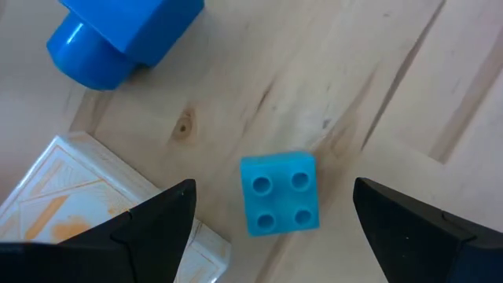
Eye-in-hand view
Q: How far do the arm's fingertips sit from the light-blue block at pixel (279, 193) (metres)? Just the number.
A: 0.003
